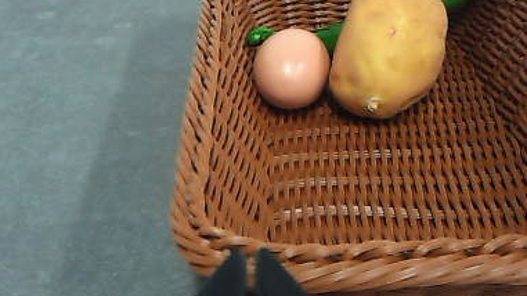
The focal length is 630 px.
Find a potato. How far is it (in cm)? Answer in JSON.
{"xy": [393, 40], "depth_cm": 31.2}
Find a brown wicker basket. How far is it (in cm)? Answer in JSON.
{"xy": [519, 195], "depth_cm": 29.5}
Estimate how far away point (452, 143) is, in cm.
33.2
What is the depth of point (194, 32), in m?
0.485
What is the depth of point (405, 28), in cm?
31.5
